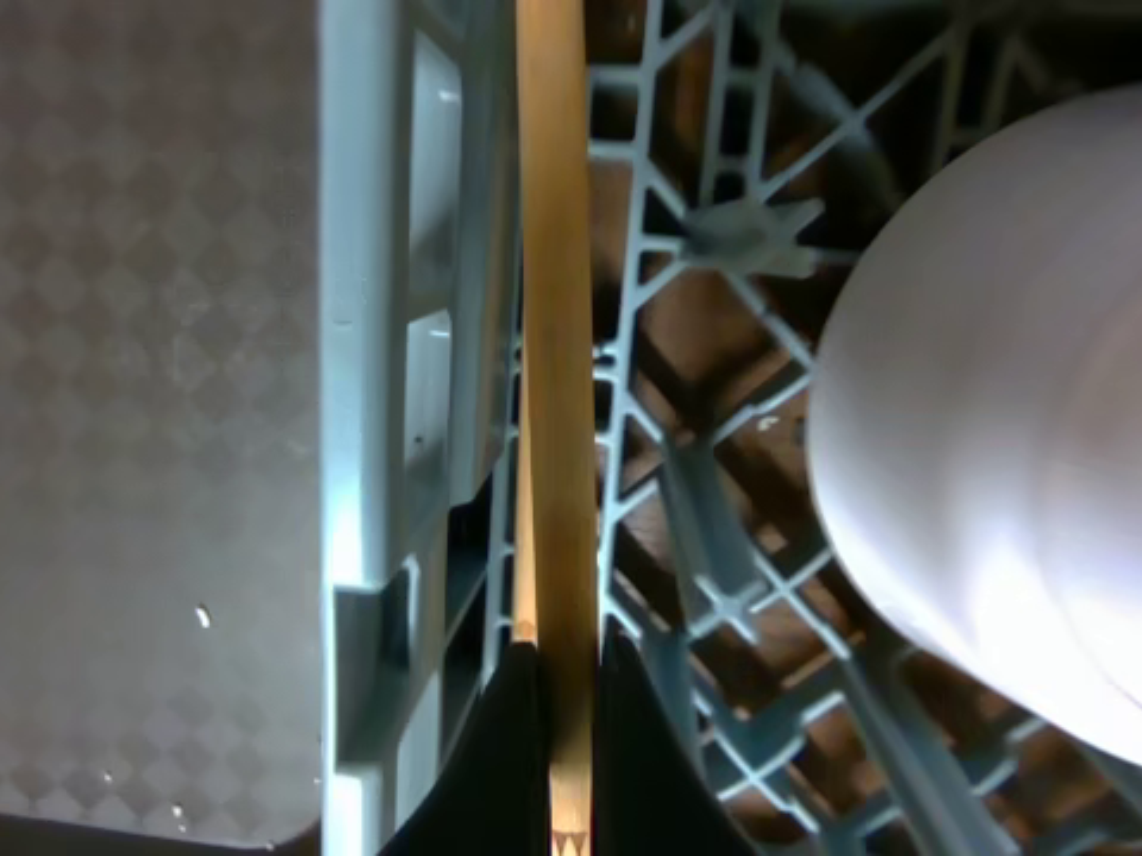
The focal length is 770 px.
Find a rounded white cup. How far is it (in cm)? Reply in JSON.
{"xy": [1088, 429], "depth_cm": 10.2}
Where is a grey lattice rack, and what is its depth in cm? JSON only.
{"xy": [372, 357], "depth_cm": 10.3}
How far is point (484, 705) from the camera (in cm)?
7.5
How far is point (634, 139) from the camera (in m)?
0.174
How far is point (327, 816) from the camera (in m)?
0.120
